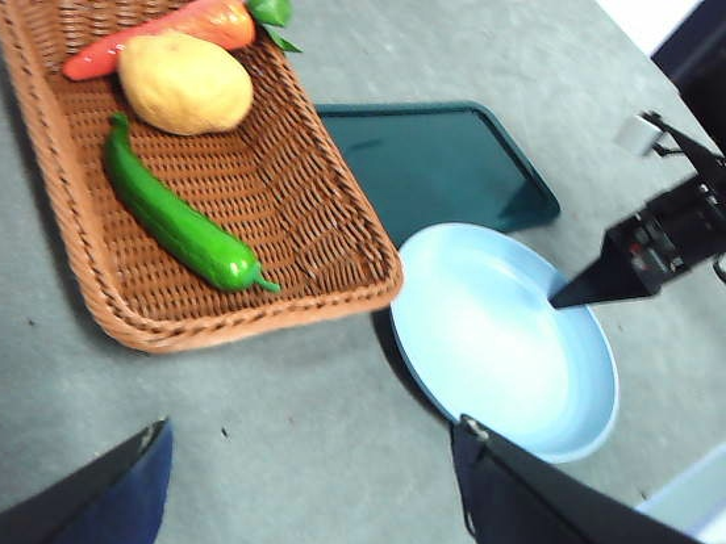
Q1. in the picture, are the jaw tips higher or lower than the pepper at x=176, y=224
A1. lower

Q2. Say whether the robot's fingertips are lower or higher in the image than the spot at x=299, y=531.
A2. higher

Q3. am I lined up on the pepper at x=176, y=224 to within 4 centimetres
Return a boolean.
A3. false

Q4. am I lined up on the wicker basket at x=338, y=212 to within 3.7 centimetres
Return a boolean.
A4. true

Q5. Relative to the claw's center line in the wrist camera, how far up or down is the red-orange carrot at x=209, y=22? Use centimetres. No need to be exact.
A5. up by 12

